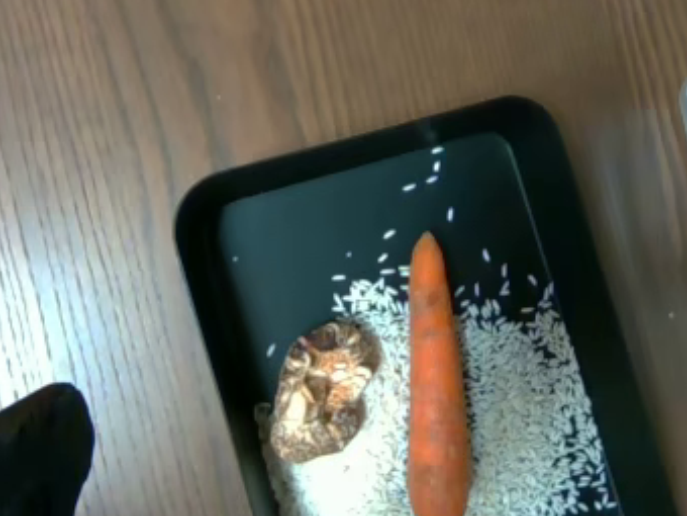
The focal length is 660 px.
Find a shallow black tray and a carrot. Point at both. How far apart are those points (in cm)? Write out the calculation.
Shallow black tray: at (283, 223), depth ≈ 32.4 cm
Carrot: at (441, 425), depth ≈ 30.6 cm
Difference across the image ≈ 12.1 cm
Depth difference = 32.4 - 30.6 = 1.8 cm
Straight-line distance = √(difference across the image² + depth difference²) = √(12.1² + 1.8²) = 12.2 cm
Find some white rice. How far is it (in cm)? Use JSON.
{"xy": [342, 494], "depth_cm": 31.3}
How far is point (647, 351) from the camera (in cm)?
36.3
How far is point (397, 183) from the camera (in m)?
0.339
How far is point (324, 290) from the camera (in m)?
0.324
